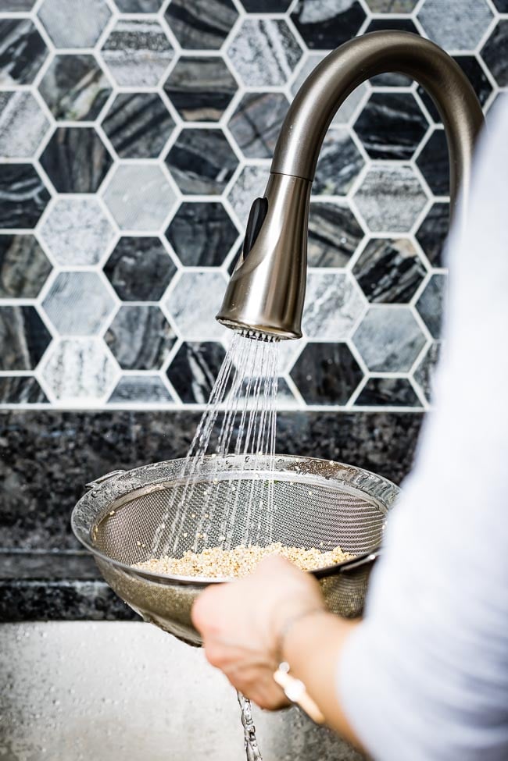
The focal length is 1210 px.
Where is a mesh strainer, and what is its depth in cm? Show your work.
Pixel: (297, 523)
Edges: (79, 539), (386, 513)
Size in pixels = √((386 - 79)² + (539 - 513)²) = 308 px
Real size ≈ 23.5 cm
Distance from the camera = focal length · real size / size in pixels = 1210 · 23.5 / 308 = 92.3 cm
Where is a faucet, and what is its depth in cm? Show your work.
Pixel: (296, 162)
Edges: (223, 324), (430, 43)
Size in pixels = √((430 - 223)² + (324 - 43)²) = 349 px
Real size ≈ 20.9 cm
Distance from the camera = focal length · real size / size in pixels = 1210 · 20.9 / 349 = 72.5 cm
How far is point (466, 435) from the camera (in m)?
0.52
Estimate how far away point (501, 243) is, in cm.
53.6
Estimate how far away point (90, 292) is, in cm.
123.1
